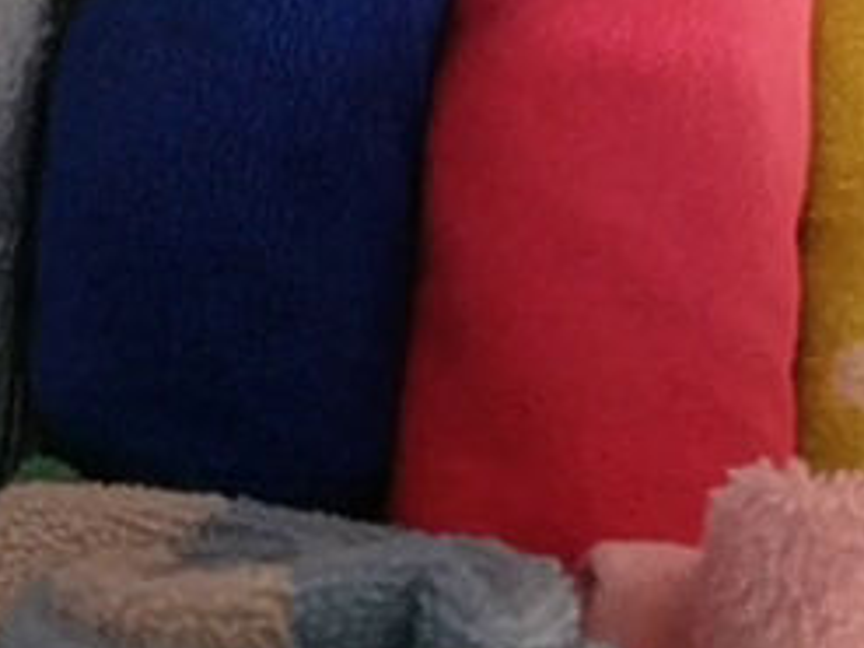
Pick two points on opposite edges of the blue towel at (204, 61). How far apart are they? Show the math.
Real span ≈ 5.0 cm
Opposite edges: (65, 44), (429, 89)
Span in pixels = sqrt((429 - 65)^2 + (89 - 44)^2) = 367 px
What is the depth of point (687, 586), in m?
0.122
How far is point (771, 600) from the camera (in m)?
0.101
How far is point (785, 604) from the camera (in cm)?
10.0
